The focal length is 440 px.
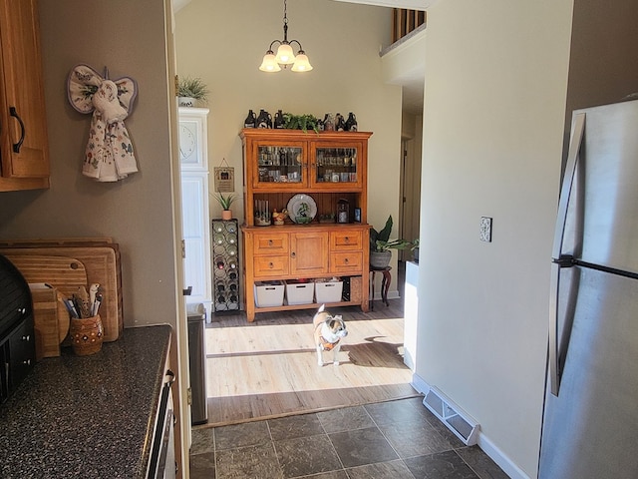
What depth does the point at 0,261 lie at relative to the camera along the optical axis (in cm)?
123

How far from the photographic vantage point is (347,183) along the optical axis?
15.3ft

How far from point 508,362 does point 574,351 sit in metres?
0.66

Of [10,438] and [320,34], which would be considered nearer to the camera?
[10,438]

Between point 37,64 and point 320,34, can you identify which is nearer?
point 37,64

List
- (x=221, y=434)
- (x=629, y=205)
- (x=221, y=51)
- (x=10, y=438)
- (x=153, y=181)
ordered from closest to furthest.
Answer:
(x=10, y=438)
(x=629, y=205)
(x=153, y=181)
(x=221, y=434)
(x=221, y=51)

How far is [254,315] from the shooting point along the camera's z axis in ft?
14.9

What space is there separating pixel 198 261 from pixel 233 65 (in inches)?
79.9

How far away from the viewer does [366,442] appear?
2379mm

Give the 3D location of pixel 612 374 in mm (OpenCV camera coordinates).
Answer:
(884, 407, 1339)

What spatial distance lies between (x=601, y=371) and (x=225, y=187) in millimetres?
3918

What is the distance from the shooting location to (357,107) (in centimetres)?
493

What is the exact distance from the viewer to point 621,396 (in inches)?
51.8

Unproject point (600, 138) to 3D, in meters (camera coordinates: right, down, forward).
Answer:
(0.87, -0.31, 1.37)

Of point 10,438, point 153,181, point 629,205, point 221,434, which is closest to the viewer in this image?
point 10,438

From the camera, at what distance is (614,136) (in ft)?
4.34

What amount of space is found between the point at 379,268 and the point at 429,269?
210cm

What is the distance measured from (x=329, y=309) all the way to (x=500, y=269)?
2.91m

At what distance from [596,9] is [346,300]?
11.5ft

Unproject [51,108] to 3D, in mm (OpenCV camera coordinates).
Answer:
(-849, -416, 1410)

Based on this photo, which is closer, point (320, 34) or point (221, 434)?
point (221, 434)

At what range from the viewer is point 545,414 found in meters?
1.62

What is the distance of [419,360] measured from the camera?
2955mm
